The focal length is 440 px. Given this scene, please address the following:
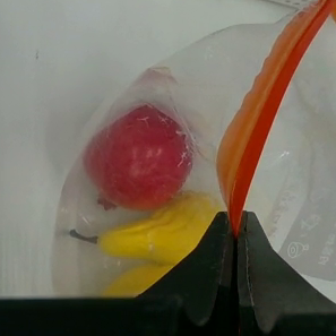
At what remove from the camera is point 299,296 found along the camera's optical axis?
78 millimetres

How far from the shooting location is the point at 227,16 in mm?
411

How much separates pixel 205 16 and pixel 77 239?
225 millimetres

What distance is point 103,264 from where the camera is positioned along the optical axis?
0.339 meters

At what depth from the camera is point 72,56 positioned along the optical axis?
0.357 metres

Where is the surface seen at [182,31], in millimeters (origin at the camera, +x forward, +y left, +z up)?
(393, -14, 121)

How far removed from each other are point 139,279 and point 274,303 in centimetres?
24.5

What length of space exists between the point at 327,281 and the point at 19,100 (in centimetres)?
30.8

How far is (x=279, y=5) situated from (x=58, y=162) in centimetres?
26.6

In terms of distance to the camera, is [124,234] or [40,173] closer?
[124,234]

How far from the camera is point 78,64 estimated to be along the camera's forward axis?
35.8cm

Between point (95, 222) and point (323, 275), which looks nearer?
point (95, 222)

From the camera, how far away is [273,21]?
1.404ft

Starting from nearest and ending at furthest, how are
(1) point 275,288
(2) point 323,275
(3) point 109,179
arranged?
(1) point 275,288 → (3) point 109,179 → (2) point 323,275

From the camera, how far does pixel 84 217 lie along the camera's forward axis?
0.340 m

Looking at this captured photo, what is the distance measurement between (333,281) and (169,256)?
0.191 metres

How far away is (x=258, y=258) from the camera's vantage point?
0.326 feet

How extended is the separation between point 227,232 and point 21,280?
0.779 ft

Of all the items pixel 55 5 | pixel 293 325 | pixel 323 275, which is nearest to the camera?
pixel 293 325

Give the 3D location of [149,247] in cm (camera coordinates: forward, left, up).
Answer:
(30.5, 1.1, -5.4)

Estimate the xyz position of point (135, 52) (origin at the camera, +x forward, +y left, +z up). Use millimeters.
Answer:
(375, 26, 96)

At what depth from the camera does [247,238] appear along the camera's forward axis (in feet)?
0.375

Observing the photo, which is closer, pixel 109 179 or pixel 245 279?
pixel 245 279
